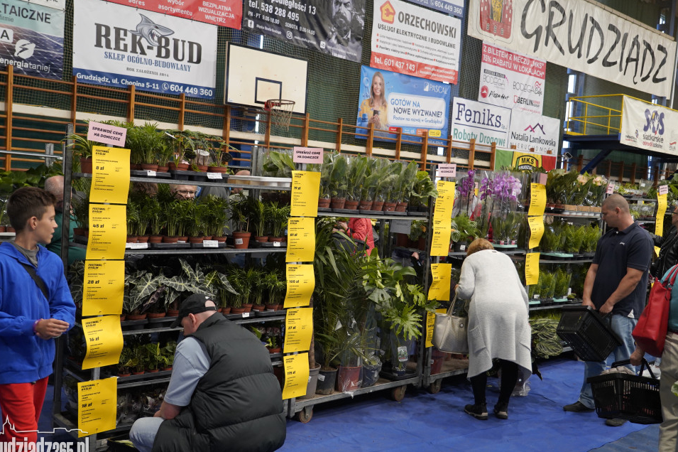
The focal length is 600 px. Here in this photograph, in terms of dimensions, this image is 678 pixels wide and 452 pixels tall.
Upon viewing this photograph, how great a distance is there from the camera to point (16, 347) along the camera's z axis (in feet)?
8.69

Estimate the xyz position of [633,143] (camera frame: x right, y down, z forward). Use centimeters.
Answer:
(602, -167, 1227)

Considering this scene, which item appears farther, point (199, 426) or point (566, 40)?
point (566, 40)

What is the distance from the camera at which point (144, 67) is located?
8.06m

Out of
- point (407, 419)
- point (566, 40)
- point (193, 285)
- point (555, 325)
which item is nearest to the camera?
point (193, 285)

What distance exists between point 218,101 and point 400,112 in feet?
11.4

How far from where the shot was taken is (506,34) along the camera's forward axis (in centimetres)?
1191

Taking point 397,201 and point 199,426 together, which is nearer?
point 199,426

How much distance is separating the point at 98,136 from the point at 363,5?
7.90 m

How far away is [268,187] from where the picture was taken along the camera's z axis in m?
3.96

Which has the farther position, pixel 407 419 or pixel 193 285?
pixel 407 419

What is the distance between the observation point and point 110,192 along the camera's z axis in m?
3.28

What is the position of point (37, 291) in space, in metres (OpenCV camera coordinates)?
(-1.37, 0.30, 2.73)

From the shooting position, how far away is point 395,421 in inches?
173

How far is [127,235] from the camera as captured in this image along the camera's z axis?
3454 millimetres

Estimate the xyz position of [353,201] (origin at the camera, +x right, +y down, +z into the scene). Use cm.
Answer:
(11, -18, 436)

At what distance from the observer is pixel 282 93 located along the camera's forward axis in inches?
375

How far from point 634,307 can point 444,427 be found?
5.91ft

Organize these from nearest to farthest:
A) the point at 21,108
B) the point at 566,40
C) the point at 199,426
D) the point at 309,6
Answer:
the point at 199,426 → the point at 21,108 → the point at 309,6 → the point at 566,40

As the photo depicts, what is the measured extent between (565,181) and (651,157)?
1393 cm

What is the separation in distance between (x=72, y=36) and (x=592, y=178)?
6.33 meters

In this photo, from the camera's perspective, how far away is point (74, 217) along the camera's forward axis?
141 inches

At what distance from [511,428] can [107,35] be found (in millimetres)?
6579
